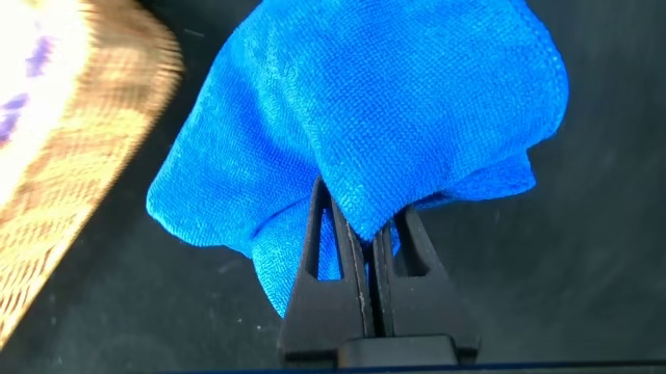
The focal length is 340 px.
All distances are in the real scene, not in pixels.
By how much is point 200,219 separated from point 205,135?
3.2 centimetres

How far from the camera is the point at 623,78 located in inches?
6.25

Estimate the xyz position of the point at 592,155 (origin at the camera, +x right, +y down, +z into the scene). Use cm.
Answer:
(13.2, -1.5, 16.5)

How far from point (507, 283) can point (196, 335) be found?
184mm

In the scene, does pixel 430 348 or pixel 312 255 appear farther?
pixel 312 255

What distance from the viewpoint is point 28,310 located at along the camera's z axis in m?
0.232

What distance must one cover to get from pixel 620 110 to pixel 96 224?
0.972 feet

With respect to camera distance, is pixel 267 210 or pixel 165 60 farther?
pixel 165 60

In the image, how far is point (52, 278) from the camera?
22.2cm

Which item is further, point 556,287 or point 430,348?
point 556,287

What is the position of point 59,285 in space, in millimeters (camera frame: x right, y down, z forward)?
(-177, 66, 221)

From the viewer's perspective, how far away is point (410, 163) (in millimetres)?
92

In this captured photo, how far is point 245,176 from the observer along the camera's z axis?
0.399ft

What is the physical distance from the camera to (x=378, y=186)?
0.091m

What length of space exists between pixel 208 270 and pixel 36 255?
0.339 feet

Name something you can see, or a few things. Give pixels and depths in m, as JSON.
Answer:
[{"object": "blue cloth", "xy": [385, 114], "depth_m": 0.093}]

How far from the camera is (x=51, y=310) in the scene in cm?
22.5

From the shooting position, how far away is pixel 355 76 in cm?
9.4
